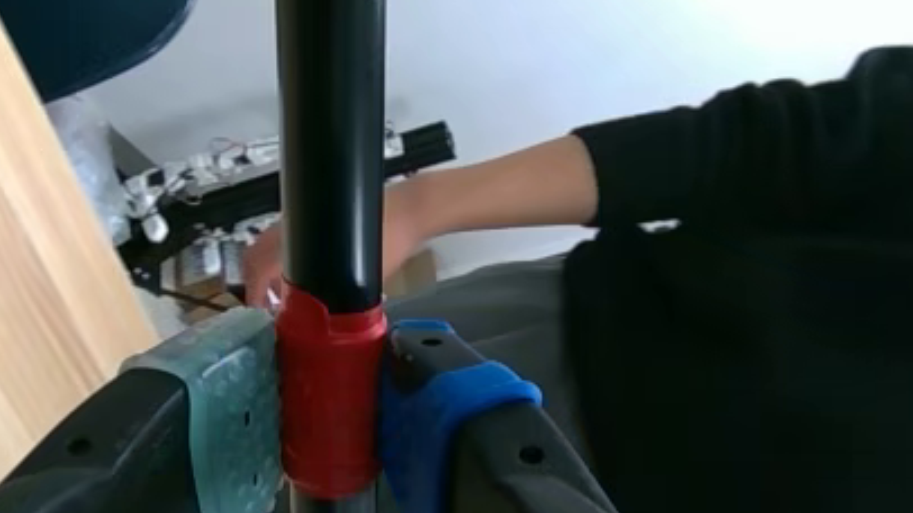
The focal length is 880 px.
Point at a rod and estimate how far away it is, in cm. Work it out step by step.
Position in the image: (324, 131)
Opposite edges: (277, 330), (385, 330)
Size in pixels = 385 - 277 = 108 px
True size ~ 1.4 cm
Distance from the camera = focal length * true size / size in pixels = 880 * 1.4 / 108 = 11.4 cm
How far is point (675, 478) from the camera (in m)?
0.575
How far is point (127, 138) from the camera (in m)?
1.953
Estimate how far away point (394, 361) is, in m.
0.115
